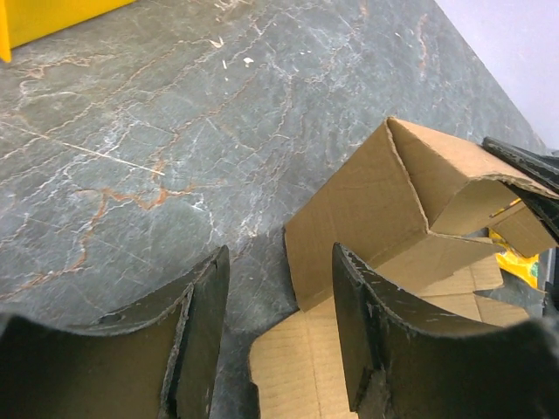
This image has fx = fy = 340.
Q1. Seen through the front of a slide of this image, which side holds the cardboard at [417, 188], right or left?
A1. Right.

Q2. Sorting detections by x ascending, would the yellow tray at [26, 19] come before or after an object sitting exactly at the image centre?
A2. Before.

